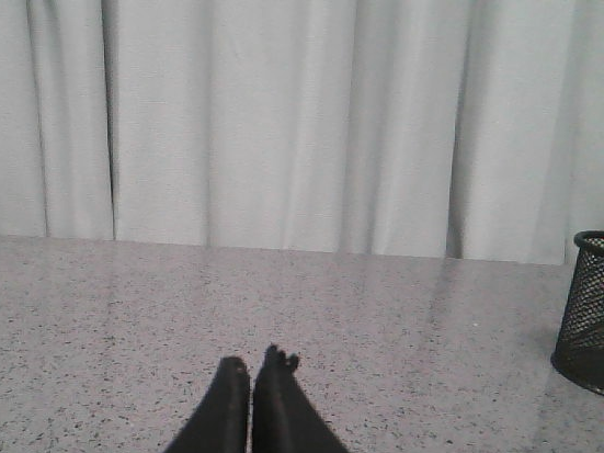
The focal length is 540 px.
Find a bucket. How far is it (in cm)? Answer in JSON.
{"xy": [588, 310], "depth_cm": 37.5}
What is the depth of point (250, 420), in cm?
10.6
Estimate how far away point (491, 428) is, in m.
0.321
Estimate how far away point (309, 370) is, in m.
0.371
